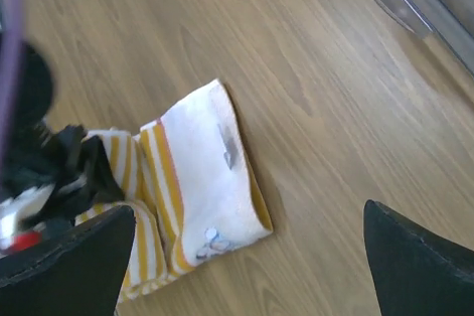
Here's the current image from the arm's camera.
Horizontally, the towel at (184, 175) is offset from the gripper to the left.
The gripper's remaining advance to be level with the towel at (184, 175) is 18 centimeters.
